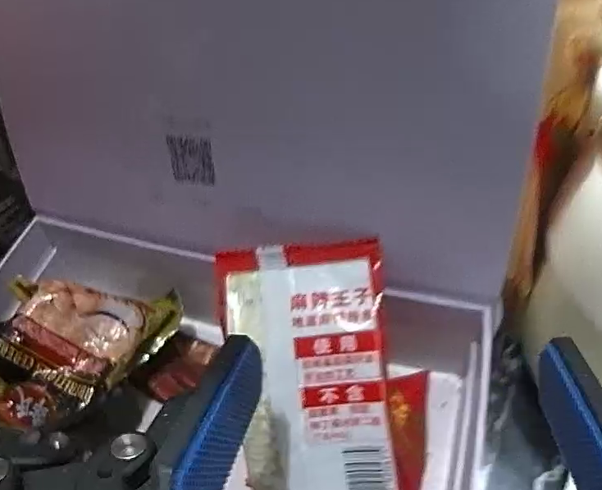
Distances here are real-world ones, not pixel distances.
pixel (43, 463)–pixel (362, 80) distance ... 0.129 m
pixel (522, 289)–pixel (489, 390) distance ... 0.050 m
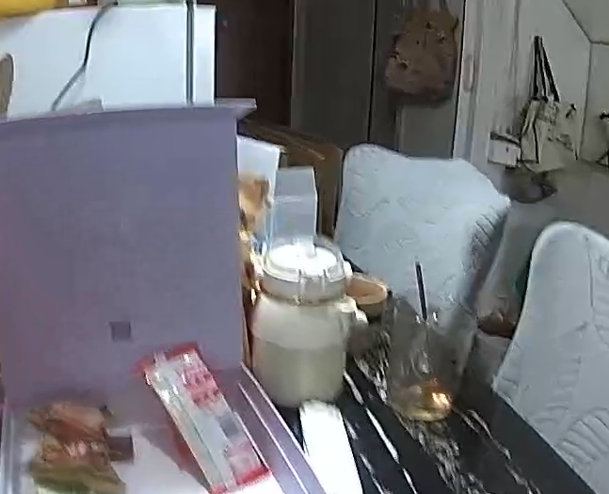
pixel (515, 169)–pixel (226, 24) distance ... 2.409 m
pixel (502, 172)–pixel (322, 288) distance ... 1.851 m
